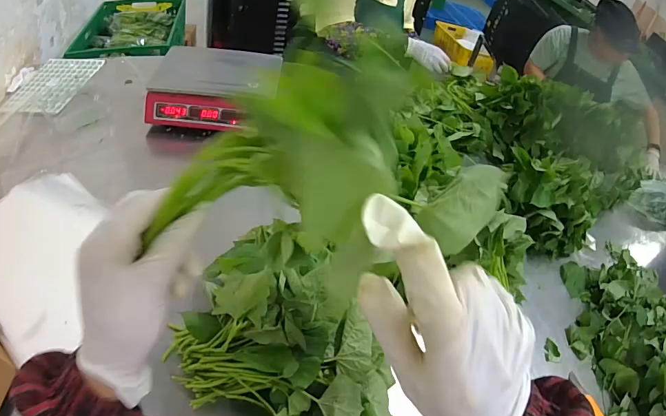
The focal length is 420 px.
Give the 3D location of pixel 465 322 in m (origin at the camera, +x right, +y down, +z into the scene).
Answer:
(0.058, 0.047, 0.170)

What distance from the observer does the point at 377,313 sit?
0.663 ft

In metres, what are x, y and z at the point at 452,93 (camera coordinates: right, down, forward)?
(0.388, -0.377, 1.300)

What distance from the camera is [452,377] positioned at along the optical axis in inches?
6.69

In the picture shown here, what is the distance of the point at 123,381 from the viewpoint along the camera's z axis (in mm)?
211

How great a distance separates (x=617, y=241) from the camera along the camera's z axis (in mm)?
1137

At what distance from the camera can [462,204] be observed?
1.048 feet

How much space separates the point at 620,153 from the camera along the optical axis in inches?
43.20

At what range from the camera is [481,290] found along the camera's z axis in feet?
0.607

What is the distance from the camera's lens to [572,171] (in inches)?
37.02

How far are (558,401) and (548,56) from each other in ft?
5.665

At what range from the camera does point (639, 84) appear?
146.3 centimetres

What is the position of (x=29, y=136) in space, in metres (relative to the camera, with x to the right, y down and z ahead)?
(-0.746, -0.221, 0.864)
